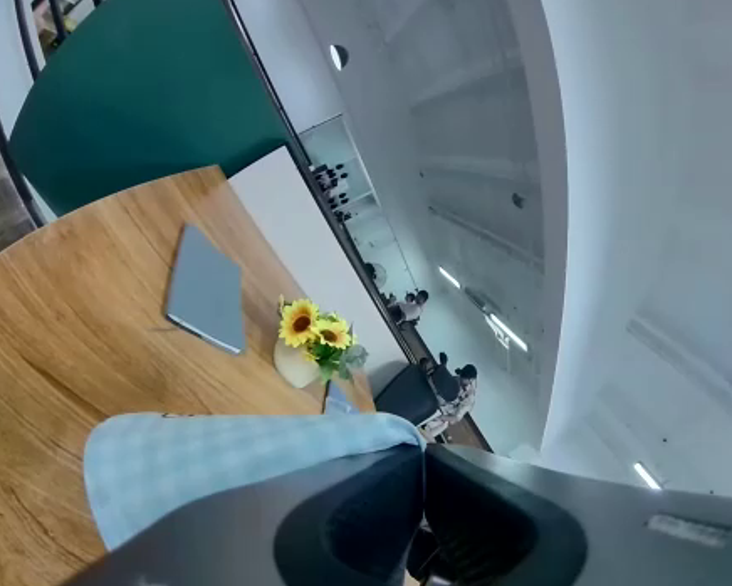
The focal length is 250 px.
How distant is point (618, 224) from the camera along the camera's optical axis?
1311 mm

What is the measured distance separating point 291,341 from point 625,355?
12.801ft

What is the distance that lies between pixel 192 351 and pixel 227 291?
0.162 metres

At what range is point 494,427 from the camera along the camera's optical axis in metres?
4.072

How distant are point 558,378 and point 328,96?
6599 millimetres

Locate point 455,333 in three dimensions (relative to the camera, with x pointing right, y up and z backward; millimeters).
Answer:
(1942, -877, -5215)

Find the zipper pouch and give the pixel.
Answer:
(225, 454)

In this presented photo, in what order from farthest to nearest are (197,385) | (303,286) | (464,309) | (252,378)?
(464,309), (303,286), (252,378), (197,385)

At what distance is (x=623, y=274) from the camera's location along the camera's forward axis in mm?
1587

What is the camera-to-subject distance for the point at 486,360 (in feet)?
16.025

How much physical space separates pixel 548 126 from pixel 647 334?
8.987 feet

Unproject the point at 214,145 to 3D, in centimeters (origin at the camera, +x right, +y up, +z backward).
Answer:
(-46.7, 43.8, -68.6)

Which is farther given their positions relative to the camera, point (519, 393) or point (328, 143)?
point (328, 143)

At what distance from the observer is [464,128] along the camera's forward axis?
3.470 meters

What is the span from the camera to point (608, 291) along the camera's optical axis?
1.673 metres

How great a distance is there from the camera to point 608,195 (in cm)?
118.0

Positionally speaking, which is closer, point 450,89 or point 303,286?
point 303,286

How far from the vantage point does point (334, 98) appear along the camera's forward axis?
4924 mm
